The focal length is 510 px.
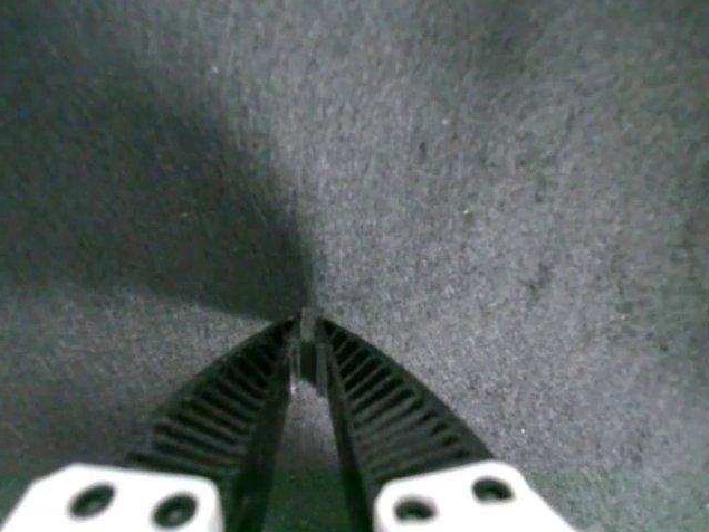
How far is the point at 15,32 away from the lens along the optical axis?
101 millimetres

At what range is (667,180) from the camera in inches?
4.44

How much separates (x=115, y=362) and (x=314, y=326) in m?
0.055

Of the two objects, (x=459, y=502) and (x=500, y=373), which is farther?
(x=500, y=373)

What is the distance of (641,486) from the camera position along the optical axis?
0.148 metres

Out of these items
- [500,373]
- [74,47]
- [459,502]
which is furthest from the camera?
[500,373]

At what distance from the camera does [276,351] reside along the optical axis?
11.3 centimetres

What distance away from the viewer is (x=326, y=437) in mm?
139

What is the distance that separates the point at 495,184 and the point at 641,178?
0.104 ft

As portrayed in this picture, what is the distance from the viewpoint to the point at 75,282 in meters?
0.124

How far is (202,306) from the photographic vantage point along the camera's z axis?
126 mm

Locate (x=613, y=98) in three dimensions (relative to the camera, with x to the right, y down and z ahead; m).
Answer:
(0.054, -0.035, 0.106)

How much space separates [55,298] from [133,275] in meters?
0.022

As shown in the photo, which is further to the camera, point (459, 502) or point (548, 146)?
point (548, 146)

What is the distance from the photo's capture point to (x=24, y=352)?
0.432 feet

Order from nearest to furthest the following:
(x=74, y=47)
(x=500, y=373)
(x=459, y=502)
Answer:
(x=459, y=502)
(x=74, y=47)
(x=500, y=373)

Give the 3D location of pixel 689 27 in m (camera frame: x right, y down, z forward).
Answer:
(0.066, -0.047, 0.100)

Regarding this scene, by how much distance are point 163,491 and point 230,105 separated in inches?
2.93

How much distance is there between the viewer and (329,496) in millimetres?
150

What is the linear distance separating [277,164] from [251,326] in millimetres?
42

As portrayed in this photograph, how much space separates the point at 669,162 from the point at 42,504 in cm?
13.1

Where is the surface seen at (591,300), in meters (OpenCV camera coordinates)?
(0.057, 0.008, 0.124)

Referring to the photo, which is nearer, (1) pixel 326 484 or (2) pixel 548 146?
(2) pixel 548 146
